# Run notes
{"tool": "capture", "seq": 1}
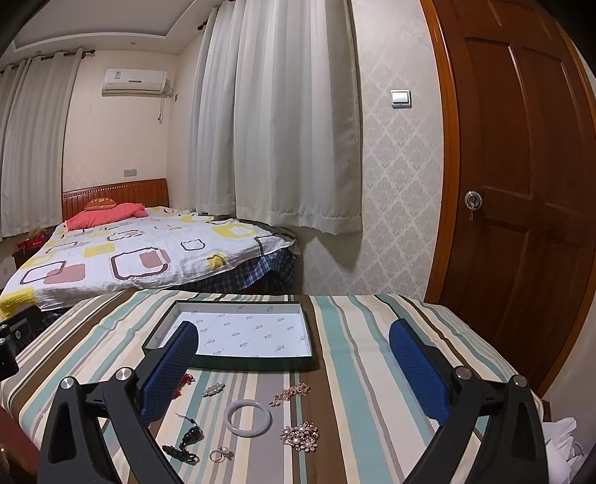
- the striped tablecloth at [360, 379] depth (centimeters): 35.7
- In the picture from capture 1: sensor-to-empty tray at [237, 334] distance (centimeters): 48.5
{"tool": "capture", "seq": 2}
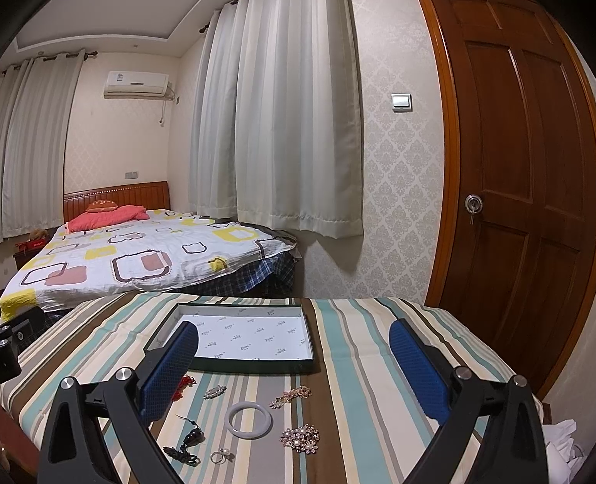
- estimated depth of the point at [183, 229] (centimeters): 141.3
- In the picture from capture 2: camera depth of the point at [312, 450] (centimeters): 22.1
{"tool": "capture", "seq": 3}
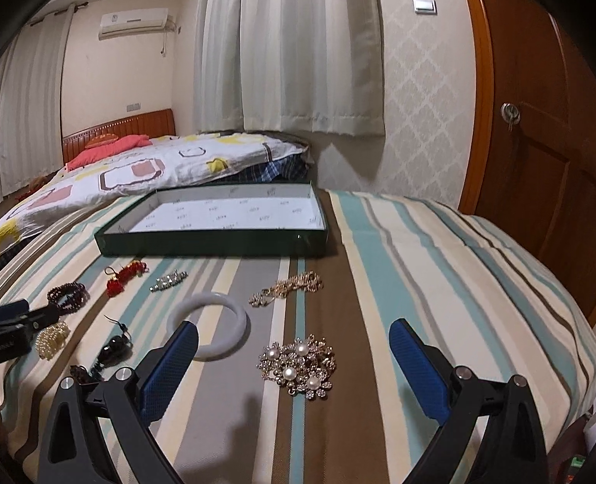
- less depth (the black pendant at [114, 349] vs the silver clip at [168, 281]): black pendant
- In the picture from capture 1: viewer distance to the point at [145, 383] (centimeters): 5.8
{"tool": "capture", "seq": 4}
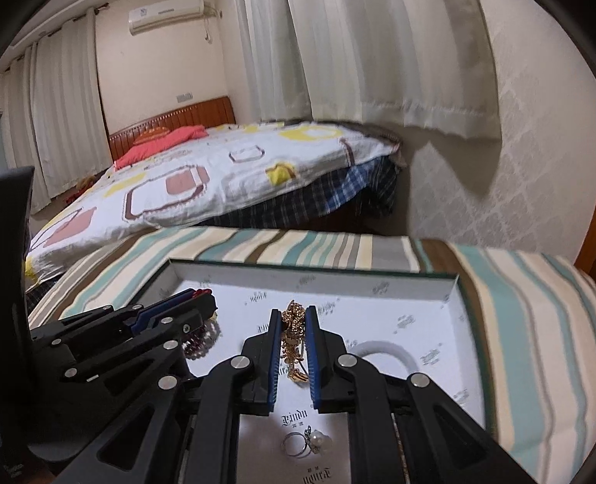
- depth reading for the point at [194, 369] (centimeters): 17.2
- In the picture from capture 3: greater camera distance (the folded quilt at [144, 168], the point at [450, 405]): folded quilt at [144, 168]
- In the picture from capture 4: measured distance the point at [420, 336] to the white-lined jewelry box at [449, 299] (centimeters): 5.4
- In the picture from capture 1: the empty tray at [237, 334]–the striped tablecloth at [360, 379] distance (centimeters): 28.1
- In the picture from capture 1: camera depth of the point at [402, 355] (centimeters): 9.3
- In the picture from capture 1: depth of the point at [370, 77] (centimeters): 83.9
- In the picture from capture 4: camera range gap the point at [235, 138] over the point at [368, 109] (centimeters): 41.5
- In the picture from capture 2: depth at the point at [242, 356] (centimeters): 42.1
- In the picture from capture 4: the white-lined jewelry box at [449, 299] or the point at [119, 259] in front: white-lined jewelry box at [449, 299]
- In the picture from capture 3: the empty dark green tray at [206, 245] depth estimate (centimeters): 26.3
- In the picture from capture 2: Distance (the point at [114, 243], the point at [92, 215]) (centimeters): 117.6
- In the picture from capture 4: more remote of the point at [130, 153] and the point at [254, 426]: point at [130, 153]
